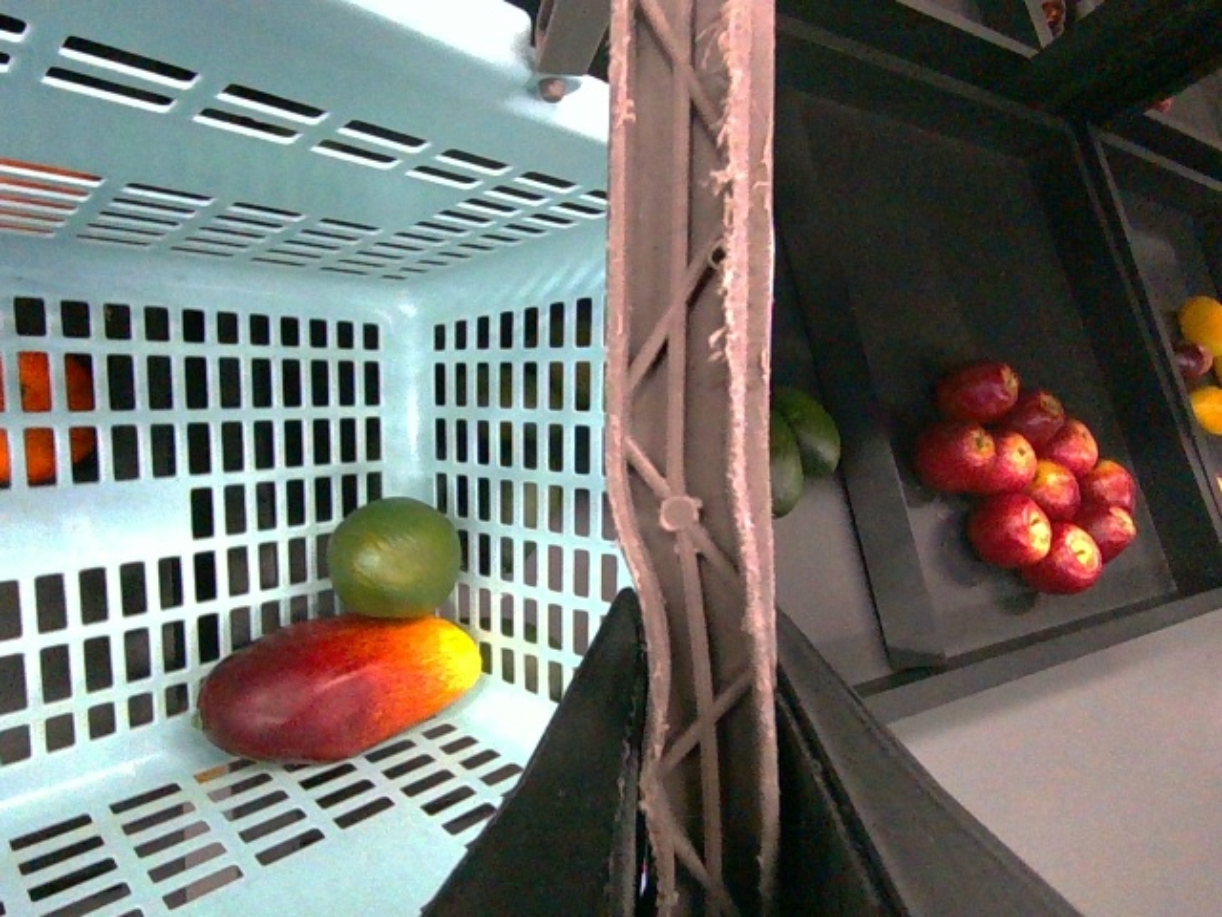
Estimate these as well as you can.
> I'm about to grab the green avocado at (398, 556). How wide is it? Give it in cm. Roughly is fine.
about 6 centimetres
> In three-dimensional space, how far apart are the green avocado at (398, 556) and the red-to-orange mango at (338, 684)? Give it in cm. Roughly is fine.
about 6 centimetres
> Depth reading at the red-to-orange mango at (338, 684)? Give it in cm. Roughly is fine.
about 31 centimetres
